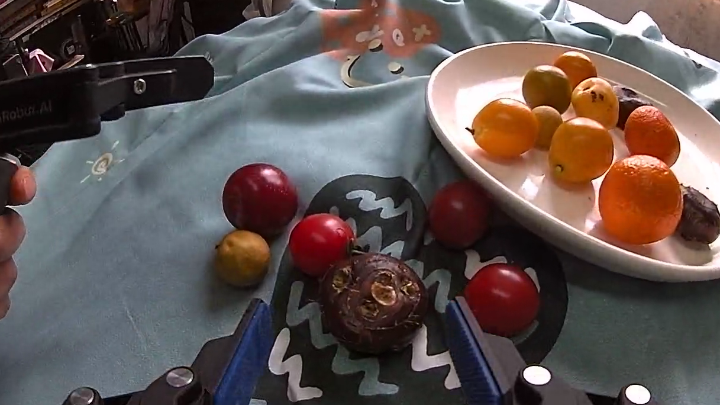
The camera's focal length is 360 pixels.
<question>Find which of the dark red plum seen at column 260, row 198 and the dark brown knobbly fruit seen at column 374, row 304 lies farther from the camera.</question>
<answer>the dark red plum</answer>
<question>Looking at the picture, what's the actual width of the dark brown knobbly fruit seen at column 374, row 304? Roughly is fine. Spell it out.</question>
<answer>four centimetres</answer>
<question>please estimate depth for the small yellow-brown fruit seen at column 242, row 257
Roughly is fine. Spell it out.</question>
<answer>sixteen centimetres</answer>
<question>From where this photo was taken, how far away is the white oval plate seen at column 475, row 79? Roughly is fine. Spell it out.</question>
<answer>twenty-six centimetres</answer>
